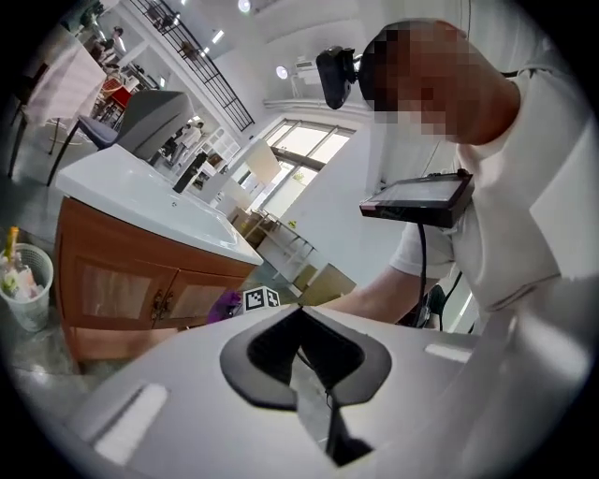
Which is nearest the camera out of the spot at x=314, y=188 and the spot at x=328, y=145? the spot at x=314, y=188
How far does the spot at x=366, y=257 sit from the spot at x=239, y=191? 3.21 meters
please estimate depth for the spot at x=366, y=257 2.49 meters
